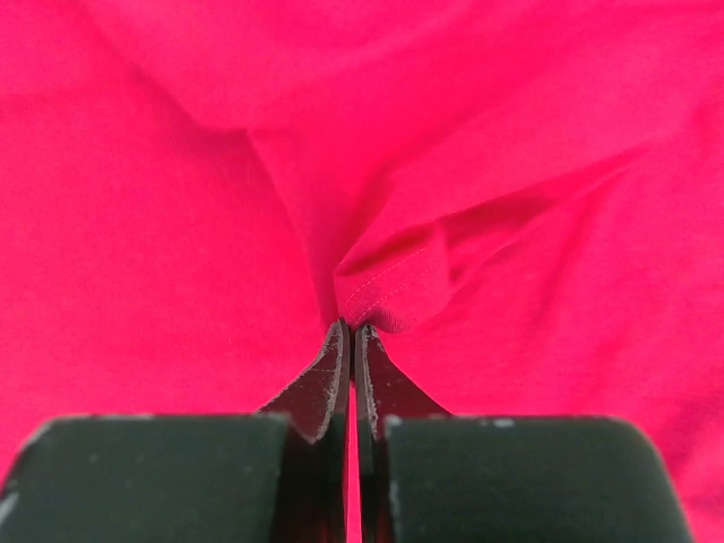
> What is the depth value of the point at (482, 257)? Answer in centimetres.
19.8
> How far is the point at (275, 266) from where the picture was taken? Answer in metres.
0.195
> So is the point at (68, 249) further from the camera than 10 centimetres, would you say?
yes
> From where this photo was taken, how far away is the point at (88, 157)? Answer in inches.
7.3
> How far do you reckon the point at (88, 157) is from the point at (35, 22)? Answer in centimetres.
5.6
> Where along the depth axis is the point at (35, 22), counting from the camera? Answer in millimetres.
178
